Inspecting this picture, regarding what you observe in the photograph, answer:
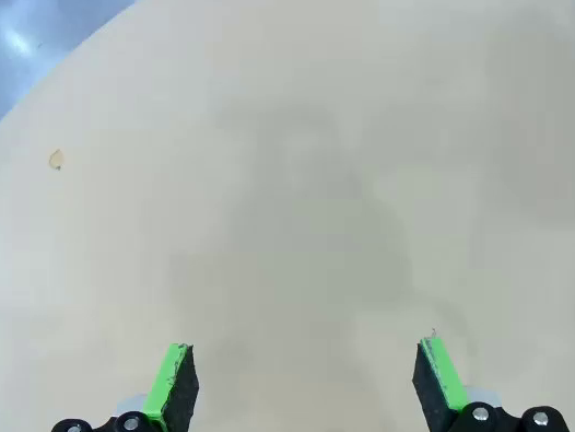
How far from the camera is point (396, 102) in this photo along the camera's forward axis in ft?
0.871

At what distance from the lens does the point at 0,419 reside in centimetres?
27.0

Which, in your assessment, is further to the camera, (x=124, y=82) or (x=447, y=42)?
(x=124, y=82)

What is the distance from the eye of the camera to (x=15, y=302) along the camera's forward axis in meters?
0.286

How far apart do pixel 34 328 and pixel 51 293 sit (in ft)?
0.124

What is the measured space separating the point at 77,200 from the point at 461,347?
1.005ft

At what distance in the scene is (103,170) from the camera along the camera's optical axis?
0.292 meters

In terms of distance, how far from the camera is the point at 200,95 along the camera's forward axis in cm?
29.0

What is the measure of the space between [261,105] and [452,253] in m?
0.167

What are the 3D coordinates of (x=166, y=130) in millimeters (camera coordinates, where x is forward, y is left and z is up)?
(288, 92, 65)

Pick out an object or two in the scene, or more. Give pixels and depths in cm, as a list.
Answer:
- floor [14,37]: 136.9 cm
- table [309,136]: 27.0 cm

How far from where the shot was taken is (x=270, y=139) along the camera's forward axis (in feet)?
0.899

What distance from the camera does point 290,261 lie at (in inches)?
10.09

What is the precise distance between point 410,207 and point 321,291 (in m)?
0.080

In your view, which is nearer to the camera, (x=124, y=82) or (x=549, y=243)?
(x=549, y=243)

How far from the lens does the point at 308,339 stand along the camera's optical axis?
0.806ft

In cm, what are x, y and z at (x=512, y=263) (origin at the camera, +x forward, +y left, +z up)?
(23.4, -15.0, -3.0)

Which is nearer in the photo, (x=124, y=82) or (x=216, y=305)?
(x=216, y=305)
